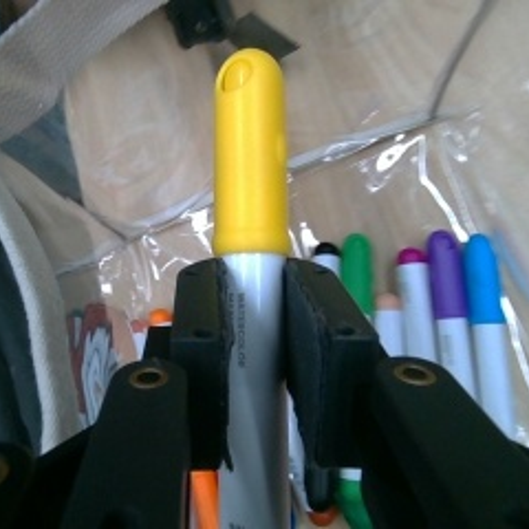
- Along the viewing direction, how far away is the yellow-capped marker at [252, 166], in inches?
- 4.7 inches
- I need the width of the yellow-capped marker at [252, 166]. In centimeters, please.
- 2.0 centimeters
